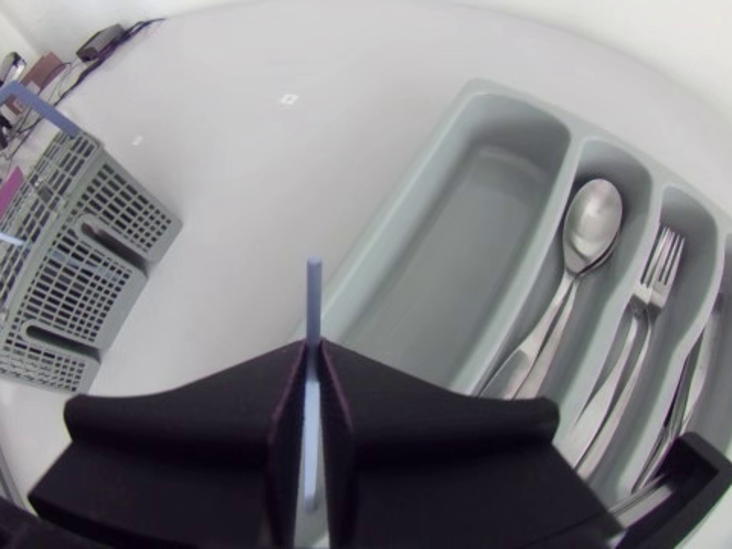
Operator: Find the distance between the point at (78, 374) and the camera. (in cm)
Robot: Approximately 22.4 centimeters
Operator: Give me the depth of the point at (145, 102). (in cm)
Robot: Approximately 41.9 centimeters
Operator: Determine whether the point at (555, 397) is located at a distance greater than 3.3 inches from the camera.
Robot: Yes
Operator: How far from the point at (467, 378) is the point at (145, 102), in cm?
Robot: Approximately 57.2 centimeters
